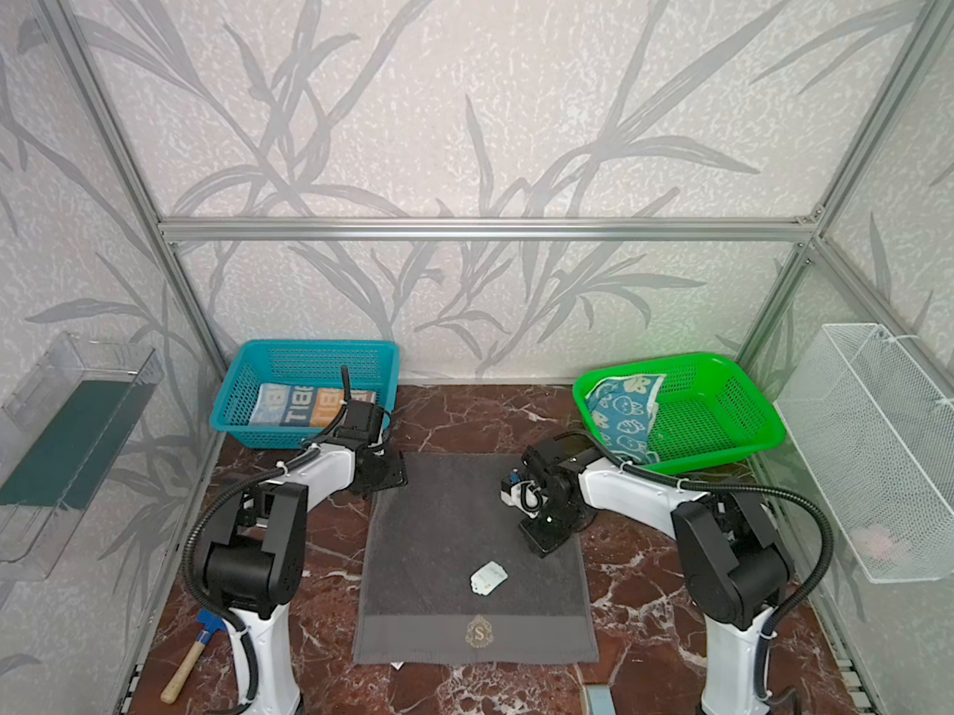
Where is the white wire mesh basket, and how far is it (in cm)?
(911, 484), 64.5 cm
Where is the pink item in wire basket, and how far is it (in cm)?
(876, 541), 73.8 cm
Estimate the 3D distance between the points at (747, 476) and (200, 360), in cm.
119.0
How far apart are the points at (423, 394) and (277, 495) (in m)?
0.694
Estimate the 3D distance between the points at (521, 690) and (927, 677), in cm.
58.8
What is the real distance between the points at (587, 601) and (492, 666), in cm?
19.4
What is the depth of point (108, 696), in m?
0.852
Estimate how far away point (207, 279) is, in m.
1.063
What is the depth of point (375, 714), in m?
0.797
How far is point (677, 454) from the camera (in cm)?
110.8
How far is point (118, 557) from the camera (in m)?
0.887
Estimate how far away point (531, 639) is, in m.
0.856
